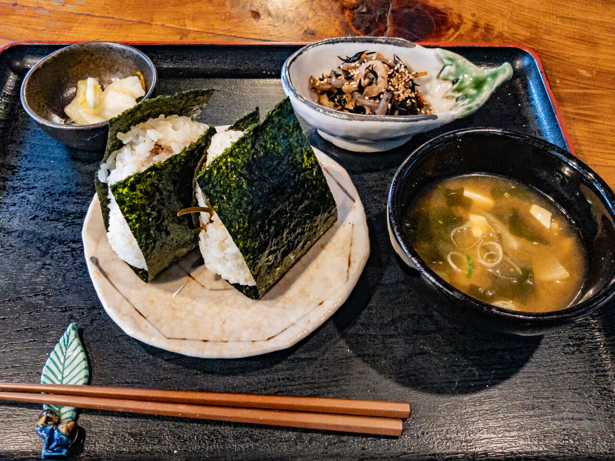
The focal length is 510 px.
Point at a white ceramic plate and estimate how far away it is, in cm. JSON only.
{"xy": [217, 303], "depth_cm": 27.3}
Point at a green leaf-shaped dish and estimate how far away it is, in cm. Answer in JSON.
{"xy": [66, 369], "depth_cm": 26.2}
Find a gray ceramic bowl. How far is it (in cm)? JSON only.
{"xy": [388, 131], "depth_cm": 30.8}
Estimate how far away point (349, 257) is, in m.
0.29
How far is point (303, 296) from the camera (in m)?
0.28
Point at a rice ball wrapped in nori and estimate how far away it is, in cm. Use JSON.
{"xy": [263, 201], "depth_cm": 25.6}
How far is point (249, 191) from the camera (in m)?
0.25
